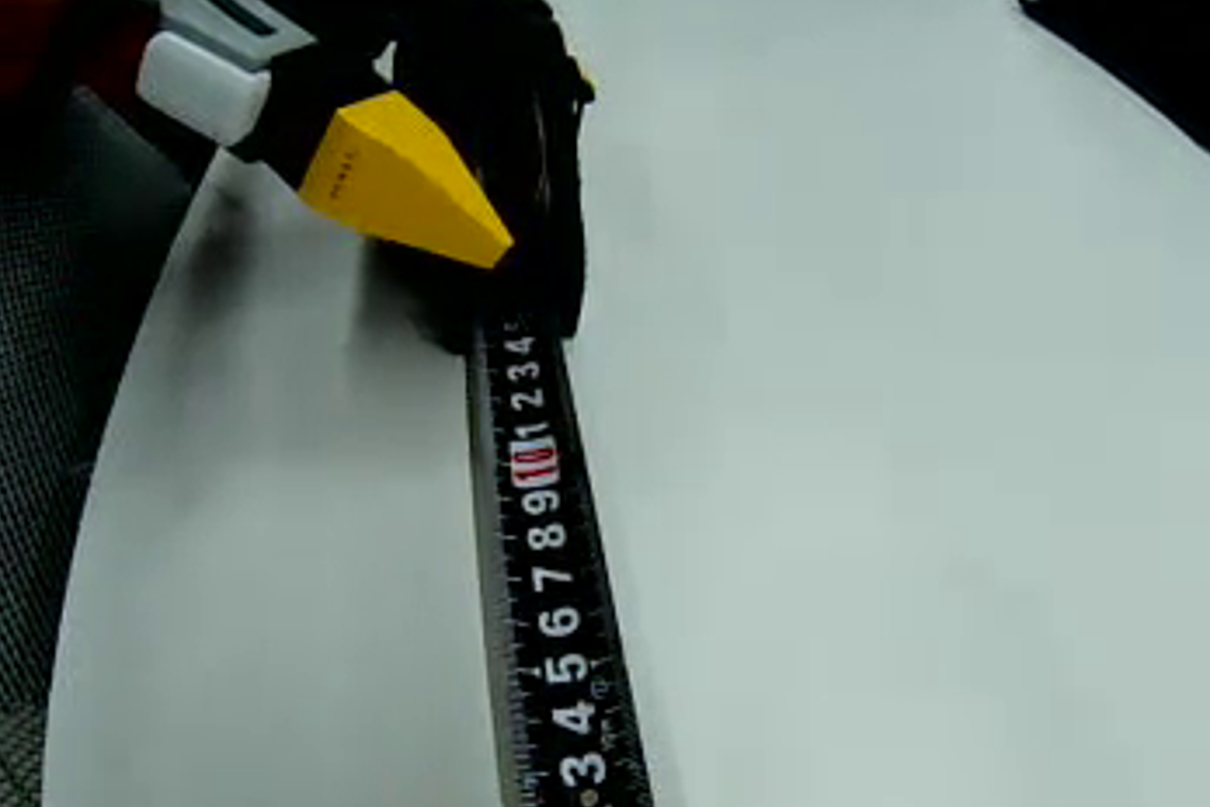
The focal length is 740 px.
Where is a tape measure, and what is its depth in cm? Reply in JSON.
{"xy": [571, 732], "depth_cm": 12.3}
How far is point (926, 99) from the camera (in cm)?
29.2
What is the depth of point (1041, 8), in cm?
38.8
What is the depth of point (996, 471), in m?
0.177
